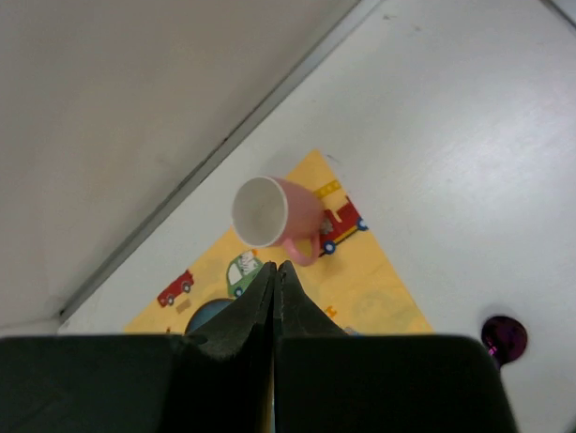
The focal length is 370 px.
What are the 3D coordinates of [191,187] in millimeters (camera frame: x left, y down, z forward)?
(163, -49, 633)

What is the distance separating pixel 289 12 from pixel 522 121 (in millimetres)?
288

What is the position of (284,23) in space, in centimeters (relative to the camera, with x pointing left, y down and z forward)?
(0.4, -23.7, 45.8)

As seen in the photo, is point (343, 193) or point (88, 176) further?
point (88, 176)

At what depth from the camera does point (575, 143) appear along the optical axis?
0.33 metres

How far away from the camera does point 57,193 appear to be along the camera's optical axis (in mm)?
543

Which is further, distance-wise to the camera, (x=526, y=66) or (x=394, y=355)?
(x=526, y=66)

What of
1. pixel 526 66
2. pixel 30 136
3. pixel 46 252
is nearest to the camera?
pixel 526 66

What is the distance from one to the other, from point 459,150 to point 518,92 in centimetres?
7.4

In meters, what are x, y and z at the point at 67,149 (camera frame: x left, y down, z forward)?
(0.287, -0.086, 0.482)

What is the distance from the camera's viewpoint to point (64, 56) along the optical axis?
0.38 metres

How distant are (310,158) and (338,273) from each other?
0.510 feet

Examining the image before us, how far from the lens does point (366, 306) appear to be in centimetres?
43.5

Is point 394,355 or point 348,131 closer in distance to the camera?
point 394,355

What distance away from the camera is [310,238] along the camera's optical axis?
44.1 centimetres

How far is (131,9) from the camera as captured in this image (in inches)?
14.45

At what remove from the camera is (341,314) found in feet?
1.48

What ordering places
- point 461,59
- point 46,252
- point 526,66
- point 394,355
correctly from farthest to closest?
point 46,252 → point 461,59 → point 526,66 → point 394,355

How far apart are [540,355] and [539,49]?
0.29 meters

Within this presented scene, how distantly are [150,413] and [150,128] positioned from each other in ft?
1.74

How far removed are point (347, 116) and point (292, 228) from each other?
16.8 centimetres

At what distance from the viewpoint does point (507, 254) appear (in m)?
0.35

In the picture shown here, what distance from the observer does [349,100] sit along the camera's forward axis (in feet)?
1.52
